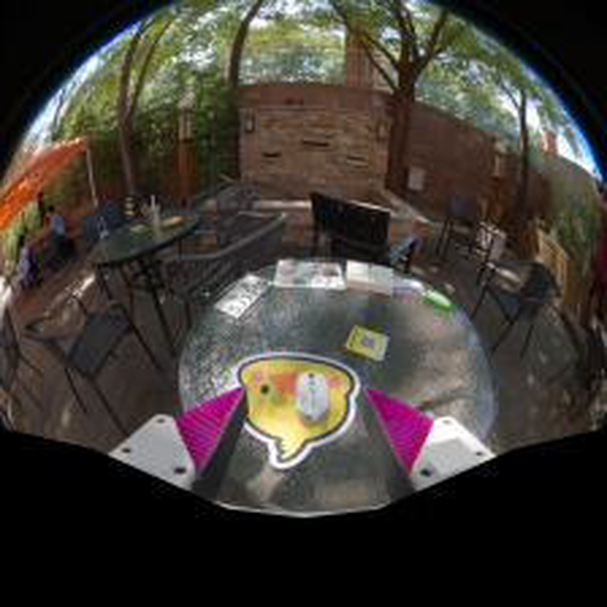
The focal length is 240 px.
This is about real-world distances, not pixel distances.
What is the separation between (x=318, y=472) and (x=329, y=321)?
14.28 inches

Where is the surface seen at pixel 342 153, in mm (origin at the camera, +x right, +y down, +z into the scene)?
(672, -2582, 3466)

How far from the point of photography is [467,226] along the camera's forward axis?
3355mm

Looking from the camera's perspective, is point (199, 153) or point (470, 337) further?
point (199, 153)

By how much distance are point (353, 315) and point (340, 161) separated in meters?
3.900

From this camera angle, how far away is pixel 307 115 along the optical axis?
3.042 meters

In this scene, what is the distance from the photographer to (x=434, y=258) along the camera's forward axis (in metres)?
2.599

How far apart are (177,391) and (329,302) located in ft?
3.460

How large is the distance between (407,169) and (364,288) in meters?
4.279

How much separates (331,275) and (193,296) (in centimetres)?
78.4

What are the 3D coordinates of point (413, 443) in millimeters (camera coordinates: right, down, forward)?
(49, 63, 84)

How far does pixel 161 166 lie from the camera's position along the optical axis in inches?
117.76

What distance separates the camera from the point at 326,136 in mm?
3291

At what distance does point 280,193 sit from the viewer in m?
3.571

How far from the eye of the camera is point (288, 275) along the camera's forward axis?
0.741 meters

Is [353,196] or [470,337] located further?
[353,196]

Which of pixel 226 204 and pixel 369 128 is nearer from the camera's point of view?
pixel 226 204

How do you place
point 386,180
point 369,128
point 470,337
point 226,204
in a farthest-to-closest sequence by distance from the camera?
1. point 386,180
2. point 369,128
3. point 226,204
4. point 470,337

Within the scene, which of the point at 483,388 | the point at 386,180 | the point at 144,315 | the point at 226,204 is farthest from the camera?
the point at 386,180

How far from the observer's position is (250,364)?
1.528 feet

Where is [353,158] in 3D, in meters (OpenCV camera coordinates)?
(0.868, -2.516, 3.522)

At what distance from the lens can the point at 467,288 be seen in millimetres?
2127

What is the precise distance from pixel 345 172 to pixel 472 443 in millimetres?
4376
